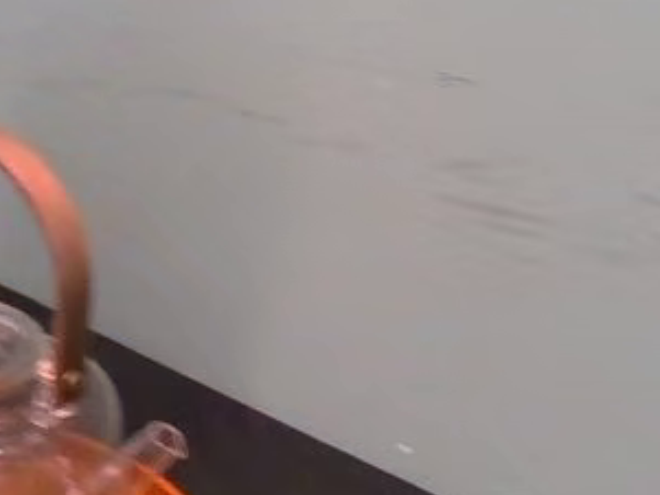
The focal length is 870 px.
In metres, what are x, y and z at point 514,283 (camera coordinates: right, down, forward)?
(0.092, 0.019, 0.441)

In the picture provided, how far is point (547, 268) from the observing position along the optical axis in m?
0.43

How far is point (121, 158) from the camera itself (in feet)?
1.89

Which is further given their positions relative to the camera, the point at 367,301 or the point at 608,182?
the point at 367,301

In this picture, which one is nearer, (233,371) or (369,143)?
(369,143)

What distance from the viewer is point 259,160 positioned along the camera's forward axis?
0.51 meters

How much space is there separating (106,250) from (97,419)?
0.26 m

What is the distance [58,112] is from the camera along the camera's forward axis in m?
0.60

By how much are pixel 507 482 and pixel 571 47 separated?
224 mm

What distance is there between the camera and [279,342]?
0.53 metres

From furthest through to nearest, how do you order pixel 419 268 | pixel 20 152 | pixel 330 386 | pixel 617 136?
pixel 330 386 > pixel 419 268 > pixel 617 136 > pixel 20 152

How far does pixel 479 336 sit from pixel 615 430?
0.264ft

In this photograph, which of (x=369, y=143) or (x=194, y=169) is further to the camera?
(x=194, y=169)

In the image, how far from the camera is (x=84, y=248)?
12.53 inches

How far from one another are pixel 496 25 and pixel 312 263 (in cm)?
16.8

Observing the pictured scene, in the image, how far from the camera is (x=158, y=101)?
0.55 meters

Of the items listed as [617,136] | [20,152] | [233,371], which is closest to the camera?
[20,152]

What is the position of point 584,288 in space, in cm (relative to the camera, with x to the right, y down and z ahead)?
(12.2, 2.0, 42.3)

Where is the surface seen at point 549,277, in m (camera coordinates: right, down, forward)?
(0.107, 0.015, 0.431)

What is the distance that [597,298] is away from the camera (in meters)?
0.42

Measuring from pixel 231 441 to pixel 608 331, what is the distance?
216 millimetres

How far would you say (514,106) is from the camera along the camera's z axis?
1.404 feet

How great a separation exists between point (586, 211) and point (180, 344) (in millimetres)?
282
